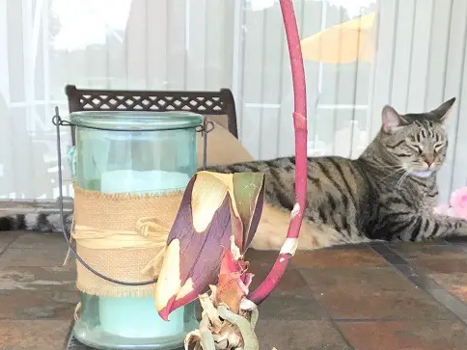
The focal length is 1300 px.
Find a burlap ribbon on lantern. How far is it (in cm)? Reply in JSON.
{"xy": [122, 239], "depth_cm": 127.2}
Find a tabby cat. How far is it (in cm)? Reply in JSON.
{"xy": [345, 191], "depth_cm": 205.0}
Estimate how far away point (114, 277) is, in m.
1.28
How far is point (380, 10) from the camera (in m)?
3.01
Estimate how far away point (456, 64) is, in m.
3.07
